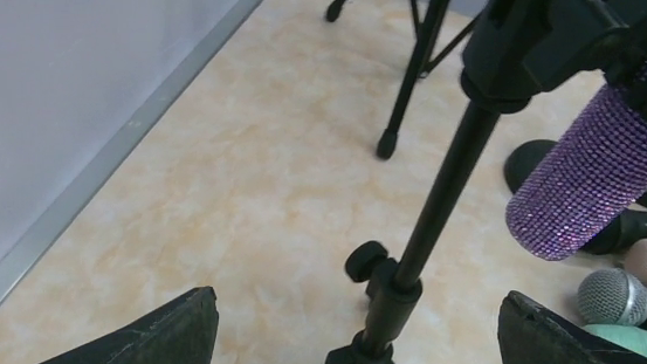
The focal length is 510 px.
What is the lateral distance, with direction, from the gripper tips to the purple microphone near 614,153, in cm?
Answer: 8.3 to the right
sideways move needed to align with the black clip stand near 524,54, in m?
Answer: 0.045 to the right
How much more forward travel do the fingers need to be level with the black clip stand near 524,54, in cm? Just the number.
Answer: 3.9
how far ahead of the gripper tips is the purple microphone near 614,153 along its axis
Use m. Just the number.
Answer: 0.041
